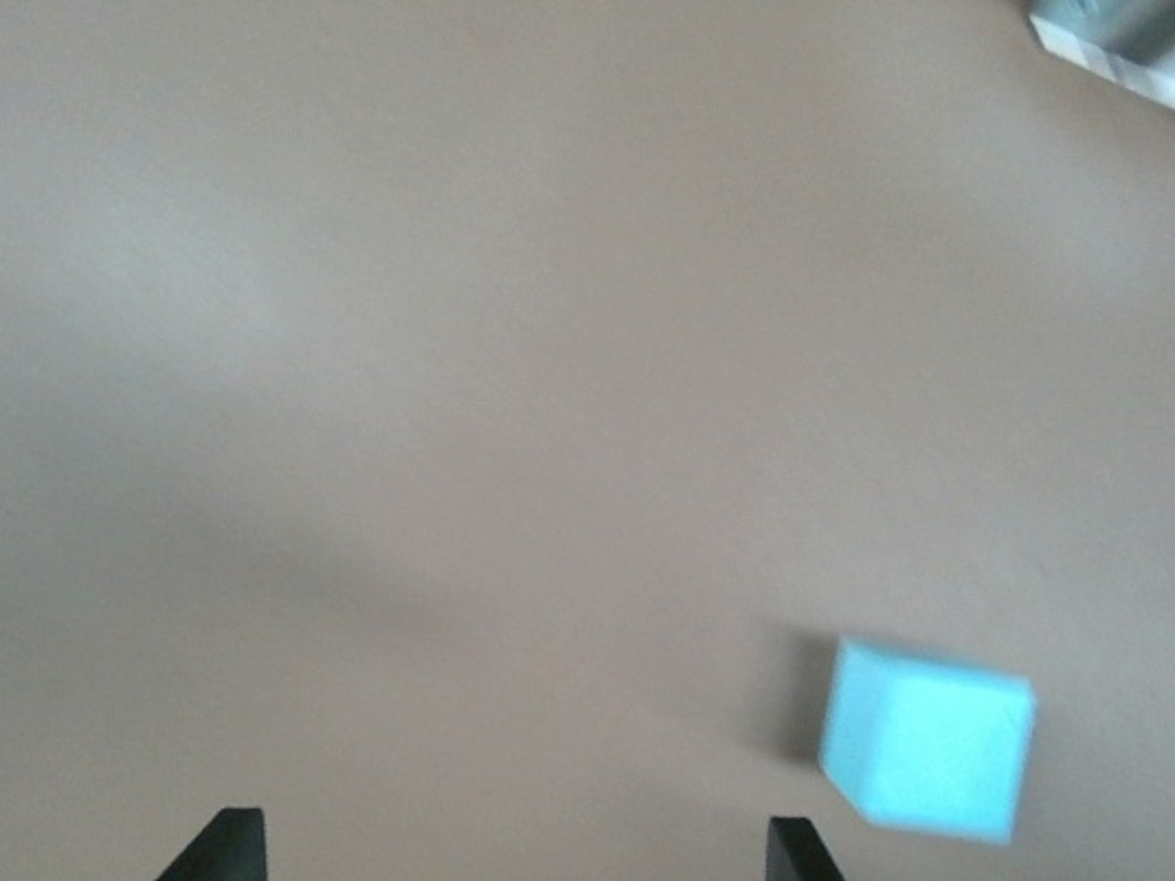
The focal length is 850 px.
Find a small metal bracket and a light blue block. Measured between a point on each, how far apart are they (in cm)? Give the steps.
Small metal bracket: at (1136, 45), depth ≈ 36.6 cm
Light blue block: at (932, 741), depth ≈ 33.7 cm
Difference in the image plane ≈ 31.1 cm
Depth difference = 36.6 − 33.7 = 2.9 cm
Total distance = √(difference in the image plane² + depth difference²) = √(31.1² + 2.9²) = 31.2 cm
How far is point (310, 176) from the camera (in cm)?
39.1
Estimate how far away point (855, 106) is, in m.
0.385
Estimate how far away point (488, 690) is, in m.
0.396
